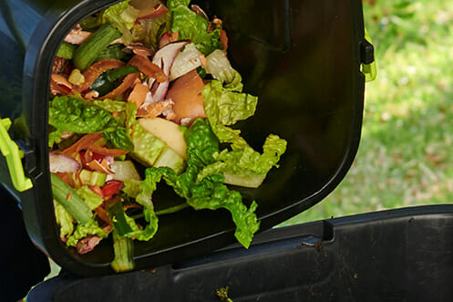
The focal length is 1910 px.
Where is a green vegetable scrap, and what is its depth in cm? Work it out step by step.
Position in the image: (86, 121)
Opposite edges: (48, 109), (129, 136)
Size in the image = √((129 − 48)² + (136 − 109)²) = 85 px
Real size ≈ 5.3 cm
Depth = focal length × real size / size in the image = 1910 × 5.3 / 85 = 119.1 cm
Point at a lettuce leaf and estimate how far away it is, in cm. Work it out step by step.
Position in the image: (202, 184)
Opposite edges: (153, 167), (256, 230)
Size in the image = √((256 − 153)² + (230 − 167)²) = 121 px
Real size ≈ 8.0 cm
Depth = focal length × real size / size in the image = 1910 × 8.0 / 121 = 126.3 cm
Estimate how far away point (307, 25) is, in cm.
127.2
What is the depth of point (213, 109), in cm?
126.6
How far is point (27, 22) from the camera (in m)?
1.13
